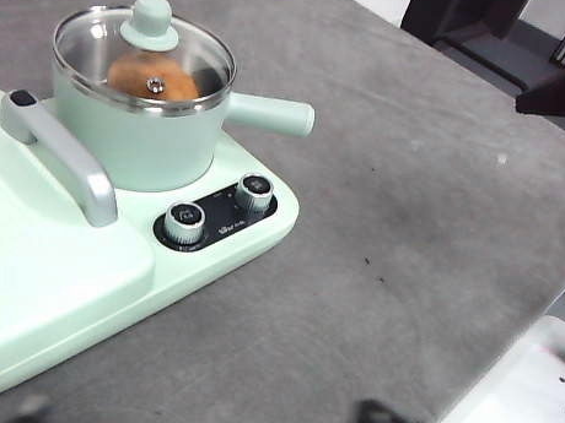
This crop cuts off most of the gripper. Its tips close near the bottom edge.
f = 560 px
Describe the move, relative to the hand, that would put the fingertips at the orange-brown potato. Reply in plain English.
The fingertips need to go 6.2cm to the left, 7.7cm up and 39.1cm forward.
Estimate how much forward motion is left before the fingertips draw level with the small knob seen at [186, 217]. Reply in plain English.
I'd say 35.4cm.
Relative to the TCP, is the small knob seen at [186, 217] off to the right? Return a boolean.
false
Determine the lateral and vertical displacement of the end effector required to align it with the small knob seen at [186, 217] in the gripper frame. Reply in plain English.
To center the small knob seen at [186, 217] on the tool axis, the gripper moves 1.7cm to the left and 3.9cm down.
